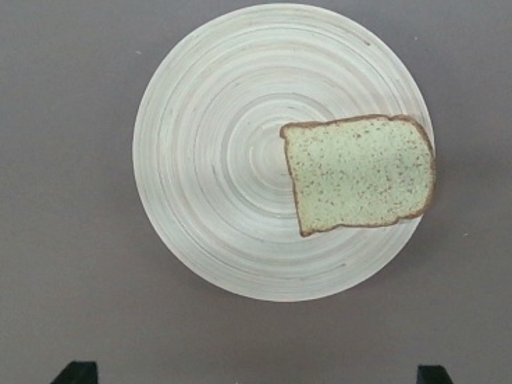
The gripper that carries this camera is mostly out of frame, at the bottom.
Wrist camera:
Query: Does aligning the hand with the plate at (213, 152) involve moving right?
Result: No.
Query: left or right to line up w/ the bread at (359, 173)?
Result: right
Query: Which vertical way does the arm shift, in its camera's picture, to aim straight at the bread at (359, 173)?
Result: up
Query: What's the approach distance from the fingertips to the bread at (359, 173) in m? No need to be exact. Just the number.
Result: 0.36
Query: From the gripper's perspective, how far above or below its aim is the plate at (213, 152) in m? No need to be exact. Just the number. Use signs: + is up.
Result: +0.05
